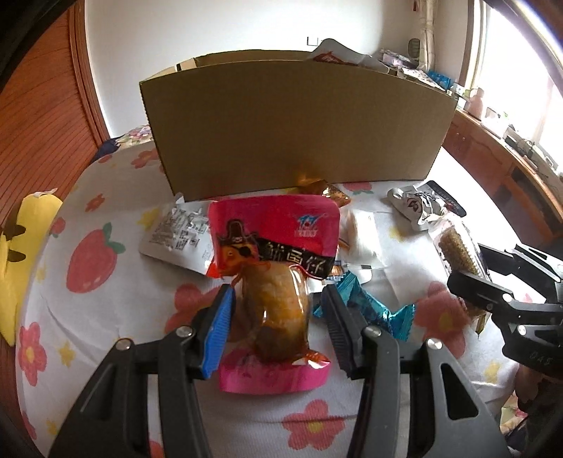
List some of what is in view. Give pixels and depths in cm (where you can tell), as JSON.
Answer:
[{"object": "pink snack pack", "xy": [274, 260], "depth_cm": 11.9}, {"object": "yellow plush", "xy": [21, 254]}, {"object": "silver packet", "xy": [175, 234], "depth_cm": 14.8}, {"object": "tall cardboard box", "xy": [299, 130], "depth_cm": 16.1}]

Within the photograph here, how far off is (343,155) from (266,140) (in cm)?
7.5

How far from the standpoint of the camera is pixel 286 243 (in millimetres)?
119

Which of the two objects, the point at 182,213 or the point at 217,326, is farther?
the point at 182,213

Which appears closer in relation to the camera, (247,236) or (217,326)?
(217,326)

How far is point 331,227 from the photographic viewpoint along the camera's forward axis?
11.7 cm

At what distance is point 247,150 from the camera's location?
168 mm

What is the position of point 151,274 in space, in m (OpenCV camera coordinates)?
(-0.099, 0.031, 0.144)

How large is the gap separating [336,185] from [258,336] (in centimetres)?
17.1

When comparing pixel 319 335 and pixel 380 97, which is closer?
pixel 319 335

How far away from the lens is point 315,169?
19.8 cm

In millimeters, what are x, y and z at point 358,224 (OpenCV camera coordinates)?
(60, -7, 159)

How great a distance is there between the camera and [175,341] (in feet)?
0.22

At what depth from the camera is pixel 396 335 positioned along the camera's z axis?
0.11 m

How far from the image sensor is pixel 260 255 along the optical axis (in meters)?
0.12

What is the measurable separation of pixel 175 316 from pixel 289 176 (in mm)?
154

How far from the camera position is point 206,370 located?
61mm

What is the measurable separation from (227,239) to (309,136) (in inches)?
4.36
